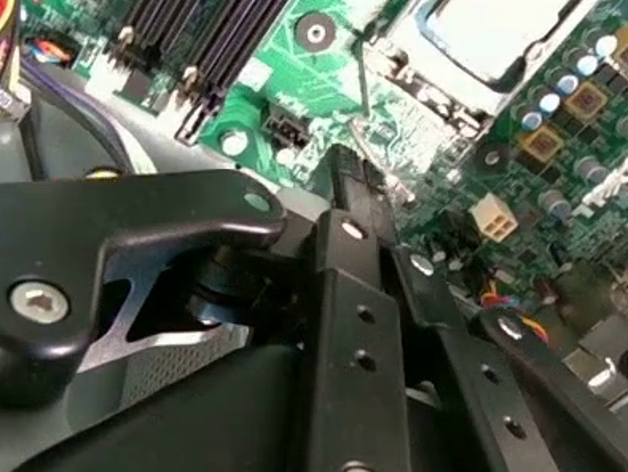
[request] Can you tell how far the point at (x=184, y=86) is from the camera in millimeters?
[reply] ~183 mm
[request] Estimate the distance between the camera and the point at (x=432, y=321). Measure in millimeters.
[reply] ~111 mm
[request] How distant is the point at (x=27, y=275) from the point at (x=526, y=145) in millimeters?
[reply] ~174 mm
